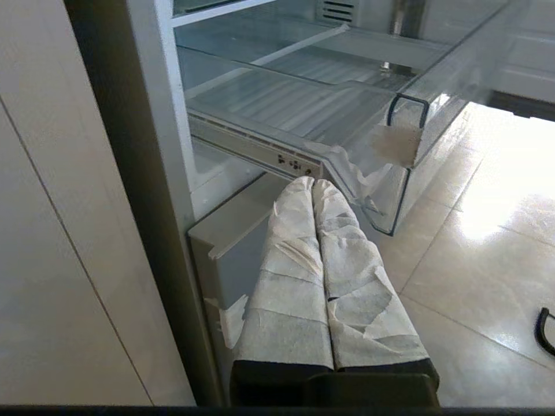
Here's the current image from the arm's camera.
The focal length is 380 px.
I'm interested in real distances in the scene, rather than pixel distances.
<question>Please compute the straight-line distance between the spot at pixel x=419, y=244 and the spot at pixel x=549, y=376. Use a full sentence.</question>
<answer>Between the spot at pixel x=419, y=244 and the spot at pixel x=549, y=376, the distance is 571 mm.</answer>
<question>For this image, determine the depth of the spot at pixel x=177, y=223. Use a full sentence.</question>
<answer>The distance between the lens and the spot at pixel x=177, y=223 is 415 mm.</answer>
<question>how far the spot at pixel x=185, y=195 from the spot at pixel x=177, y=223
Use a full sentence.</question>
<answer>The straight-line distance between the spot at pixel x=185, y=195 and the spot at pixel x=177, y=223 is 34 mm.</answer>
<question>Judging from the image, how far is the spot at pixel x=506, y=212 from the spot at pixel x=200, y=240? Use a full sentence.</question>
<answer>Going straight from the spot at pixel x=506, y=212 to the spot at pixel x=200, y=240 covers 1563 mm.</answer>
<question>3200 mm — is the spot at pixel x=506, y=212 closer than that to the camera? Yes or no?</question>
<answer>Yes.</answer>
